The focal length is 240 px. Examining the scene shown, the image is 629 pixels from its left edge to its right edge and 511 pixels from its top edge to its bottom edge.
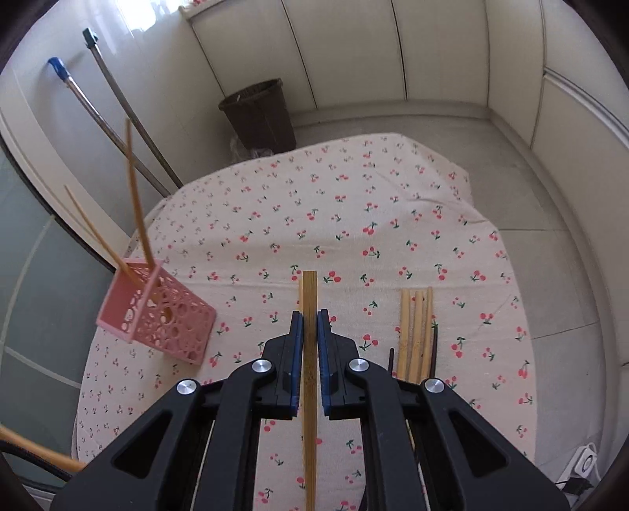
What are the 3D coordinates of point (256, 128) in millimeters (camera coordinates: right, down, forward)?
(-197, -479, 781)

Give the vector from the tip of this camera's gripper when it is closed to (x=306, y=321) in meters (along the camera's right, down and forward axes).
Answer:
(-0.003, -0.006, -0.014)

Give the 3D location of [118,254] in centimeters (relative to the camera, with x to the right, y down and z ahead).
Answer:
(-40.6, -1.2, 39.6)

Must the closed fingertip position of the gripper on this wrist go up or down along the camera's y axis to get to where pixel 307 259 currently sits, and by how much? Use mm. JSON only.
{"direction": "up", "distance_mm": 37}

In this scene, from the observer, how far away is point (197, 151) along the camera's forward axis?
78.5cm

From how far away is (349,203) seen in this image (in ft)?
0.946

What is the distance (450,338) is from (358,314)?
89 mm

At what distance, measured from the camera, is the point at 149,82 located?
495mm

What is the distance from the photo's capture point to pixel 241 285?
0.893 ft

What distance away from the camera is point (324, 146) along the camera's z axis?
38.4 centimetres

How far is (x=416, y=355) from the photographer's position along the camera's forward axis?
0.177m

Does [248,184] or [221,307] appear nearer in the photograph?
[221,307]

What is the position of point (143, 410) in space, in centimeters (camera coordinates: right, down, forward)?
(-20.5, 18.5, 20.1)

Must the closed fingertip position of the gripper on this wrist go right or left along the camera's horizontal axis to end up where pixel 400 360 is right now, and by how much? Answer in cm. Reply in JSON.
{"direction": "right", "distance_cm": 7.4}

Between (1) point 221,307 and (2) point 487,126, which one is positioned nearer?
(1) point 221,307

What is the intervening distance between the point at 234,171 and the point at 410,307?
37.7cm

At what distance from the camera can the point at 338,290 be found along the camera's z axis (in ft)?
0.775

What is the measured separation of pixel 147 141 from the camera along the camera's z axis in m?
0.481

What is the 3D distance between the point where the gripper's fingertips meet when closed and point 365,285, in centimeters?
11.5

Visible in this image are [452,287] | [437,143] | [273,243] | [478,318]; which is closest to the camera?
[478,318]

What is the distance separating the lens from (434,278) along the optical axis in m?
0.215

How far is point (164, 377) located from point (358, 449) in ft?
0.736

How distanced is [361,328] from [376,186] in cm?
18.2

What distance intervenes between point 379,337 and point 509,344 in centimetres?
12.9

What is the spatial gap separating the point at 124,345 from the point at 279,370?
33.8 centimetres

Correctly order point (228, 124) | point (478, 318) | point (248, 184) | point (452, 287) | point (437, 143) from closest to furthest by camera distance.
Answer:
1. point (478, 318)
2. point (452, 287)
3. point (248, 184)
4. point (437, 143)
5. point (228, 124)

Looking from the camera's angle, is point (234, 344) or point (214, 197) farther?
point (214, 197)
